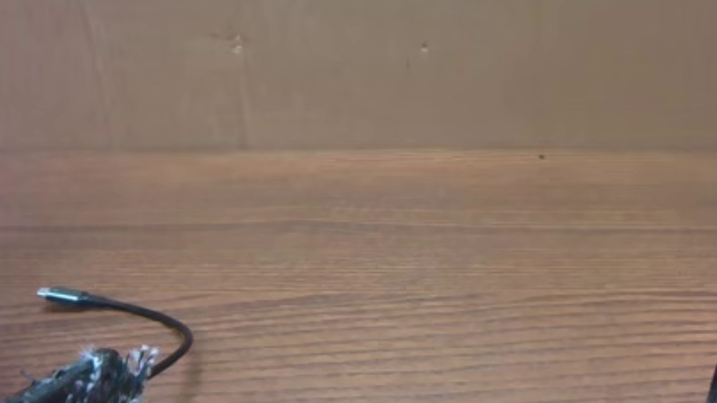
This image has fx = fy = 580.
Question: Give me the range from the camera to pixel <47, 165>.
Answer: Close to 63.9 centimeters.

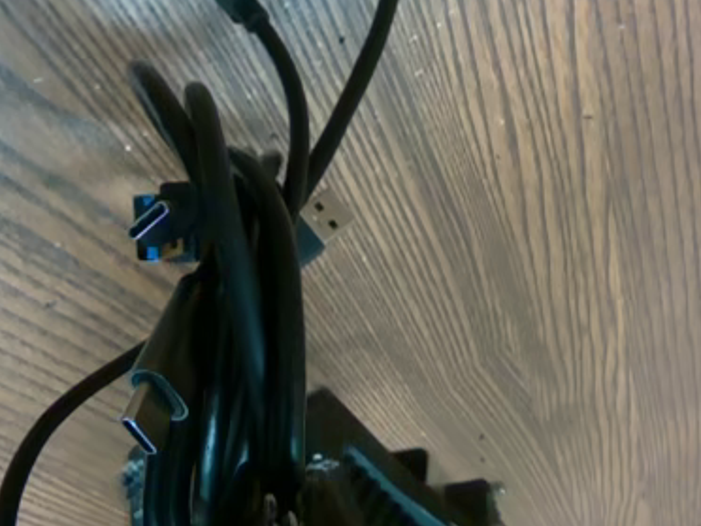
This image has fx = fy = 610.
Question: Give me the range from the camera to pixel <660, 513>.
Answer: Close to 71.0 centimeters.

